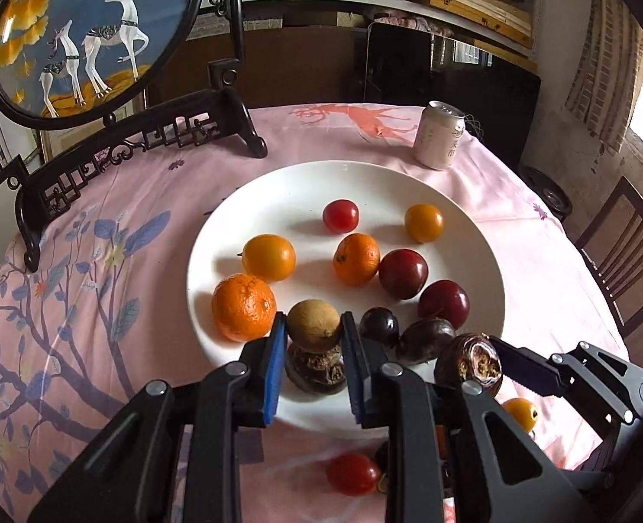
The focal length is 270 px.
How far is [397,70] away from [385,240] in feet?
8.996

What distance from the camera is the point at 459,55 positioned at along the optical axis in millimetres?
1638

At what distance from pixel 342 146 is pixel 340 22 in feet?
2.744

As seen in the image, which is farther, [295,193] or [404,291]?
[295,193]

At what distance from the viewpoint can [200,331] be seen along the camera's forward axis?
0.492ft

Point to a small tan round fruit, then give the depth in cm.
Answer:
[313, 325], 10.9 cm

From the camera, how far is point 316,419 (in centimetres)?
13.2

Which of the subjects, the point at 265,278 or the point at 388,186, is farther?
the point at 388,186

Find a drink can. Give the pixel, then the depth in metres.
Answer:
[440,135], 0.302 metres

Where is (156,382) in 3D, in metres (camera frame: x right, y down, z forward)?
(-0.053, 0.040, 0.067)

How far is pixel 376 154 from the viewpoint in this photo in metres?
0.354

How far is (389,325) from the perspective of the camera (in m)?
0.166

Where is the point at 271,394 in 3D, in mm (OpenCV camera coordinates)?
(-15, 42, 75)

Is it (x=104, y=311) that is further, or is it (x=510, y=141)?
(x=510, y=141)

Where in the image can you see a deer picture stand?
(92, 41)

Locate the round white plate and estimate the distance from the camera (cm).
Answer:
(464, 236), 23.1 cm

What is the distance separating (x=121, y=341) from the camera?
0.549 feet

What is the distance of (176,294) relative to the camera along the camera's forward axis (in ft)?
0.644

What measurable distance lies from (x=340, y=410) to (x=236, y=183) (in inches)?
10.39

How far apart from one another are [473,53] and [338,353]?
259.1cm

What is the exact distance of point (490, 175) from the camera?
0.345 meters
